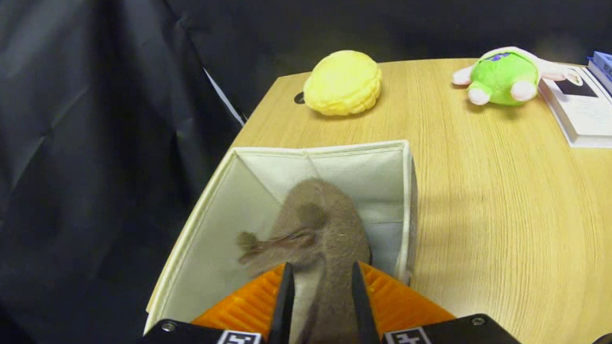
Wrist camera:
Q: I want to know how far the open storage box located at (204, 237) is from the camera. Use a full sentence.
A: Seen from the camera, the open storage box located at (204, 237) lies at a depth of 24.3 cm.
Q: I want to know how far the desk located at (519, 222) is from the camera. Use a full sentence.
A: Seen from the camera, the desk located at (519, 222) lies at a depth of 25.3 cm.
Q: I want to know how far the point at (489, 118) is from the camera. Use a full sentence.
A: Seen from the camera, the point at (489, 118) lies at a depth of 37.3 cm.
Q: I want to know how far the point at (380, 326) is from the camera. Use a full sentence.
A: Seen from the camera, the point at (380, 326) lies at a depth of 7.7 cm.
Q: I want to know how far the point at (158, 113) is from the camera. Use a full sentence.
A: Seen from the camera, the point at (158, 113) lies at a depth of 77.2 cm.
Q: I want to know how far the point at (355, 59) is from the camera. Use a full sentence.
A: Seen from the camera, the point at (355, 59) lies at a depth of 47.0 cm.
